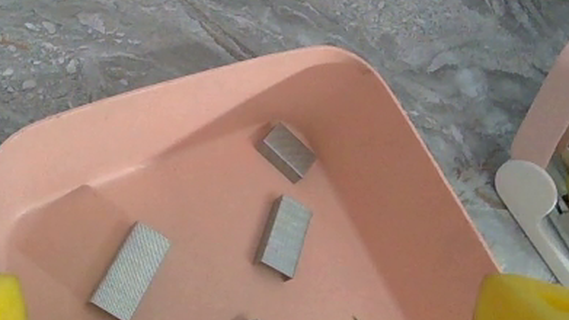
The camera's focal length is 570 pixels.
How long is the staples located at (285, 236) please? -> around 2.5 centimetres
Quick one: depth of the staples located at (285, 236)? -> 19.0 centimetres.
